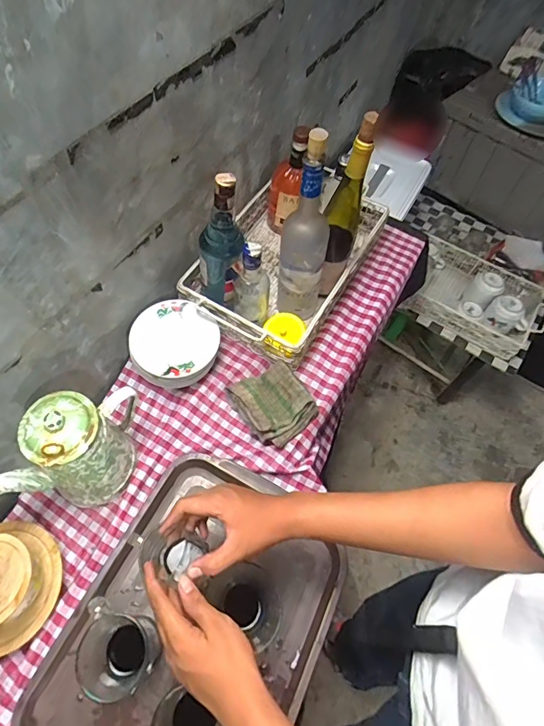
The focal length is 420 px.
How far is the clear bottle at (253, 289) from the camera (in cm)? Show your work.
Opposite edges: (255, 242), (249, 321)
Actual size ~ 13.6 cm
Size in the image = sqrt((255 - 249)**2 + (321 - 242)**2) = 79 px
Distance from the camera = focal length * actual size / size in the image = 420 * 13.6 / 79 = 72.3 cm
